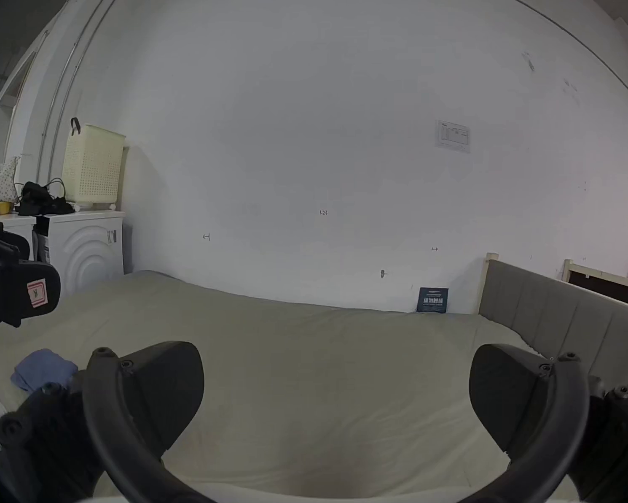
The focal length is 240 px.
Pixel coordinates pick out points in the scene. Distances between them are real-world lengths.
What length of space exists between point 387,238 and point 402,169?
0.372m

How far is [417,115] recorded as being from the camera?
1.065 m

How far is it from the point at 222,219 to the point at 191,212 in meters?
0.214

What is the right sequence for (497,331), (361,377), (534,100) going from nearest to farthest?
(361,377), (497,331), (534,100)

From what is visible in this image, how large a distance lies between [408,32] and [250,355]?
6.031 feet

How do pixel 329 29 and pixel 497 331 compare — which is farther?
pixel 329 29

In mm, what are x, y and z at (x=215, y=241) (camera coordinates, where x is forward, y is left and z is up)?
(1274, 550, 47)

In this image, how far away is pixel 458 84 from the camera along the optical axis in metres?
0.995

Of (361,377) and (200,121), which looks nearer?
(361,377)

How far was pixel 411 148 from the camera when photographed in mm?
1099

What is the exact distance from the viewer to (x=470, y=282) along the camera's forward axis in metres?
1.165

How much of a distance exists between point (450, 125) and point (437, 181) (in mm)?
345

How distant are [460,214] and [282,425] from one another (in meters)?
1.240

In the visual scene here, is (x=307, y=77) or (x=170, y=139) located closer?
(x=307, y=77)

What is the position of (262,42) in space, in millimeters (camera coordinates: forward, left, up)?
(1068, 359, 1251)

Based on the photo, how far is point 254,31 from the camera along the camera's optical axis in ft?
3.460

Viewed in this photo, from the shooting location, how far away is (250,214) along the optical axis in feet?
4.043

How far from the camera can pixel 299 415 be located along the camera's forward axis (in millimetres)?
479

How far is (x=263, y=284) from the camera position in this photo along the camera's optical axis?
50.25 inches

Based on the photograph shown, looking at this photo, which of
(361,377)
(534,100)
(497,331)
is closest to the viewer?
(361,377)

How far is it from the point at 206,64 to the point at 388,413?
75.31 inches

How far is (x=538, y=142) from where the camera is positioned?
97.6 centimetres

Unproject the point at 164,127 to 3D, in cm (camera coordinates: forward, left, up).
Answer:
(121.4, 98.8, 75.7)
